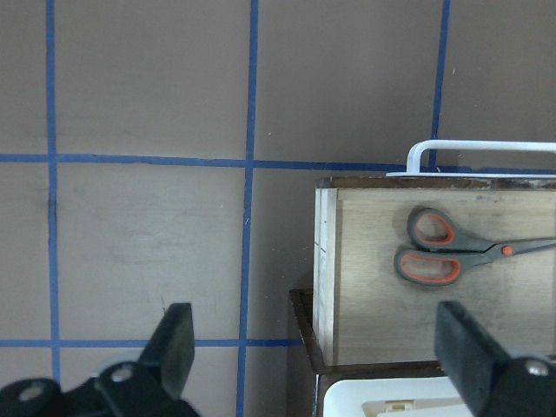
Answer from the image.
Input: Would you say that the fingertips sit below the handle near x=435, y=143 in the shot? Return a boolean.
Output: True.
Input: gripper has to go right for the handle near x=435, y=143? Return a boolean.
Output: true
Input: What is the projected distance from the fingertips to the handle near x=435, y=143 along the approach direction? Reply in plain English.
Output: The forward offset of the handle near x=435, y=143 from the gripper's fingertips along the gripper's pointing direction is 229 mm.
